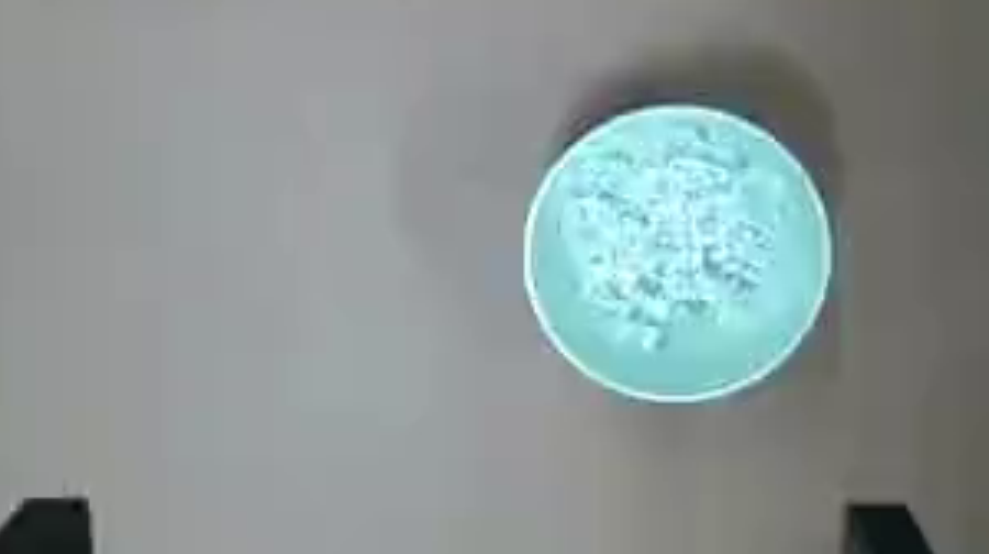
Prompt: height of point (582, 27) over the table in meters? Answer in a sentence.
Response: Point (582, 27) is 0.000 m above the table.

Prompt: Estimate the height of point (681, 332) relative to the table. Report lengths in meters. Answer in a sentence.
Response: Point (681, 332) is 0.021 m above the table.

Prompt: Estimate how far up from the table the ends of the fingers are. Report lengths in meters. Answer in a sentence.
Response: The tool tip's height over the table is 0.455 m.

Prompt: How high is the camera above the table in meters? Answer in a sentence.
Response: The camera is 0.601 m above the table.

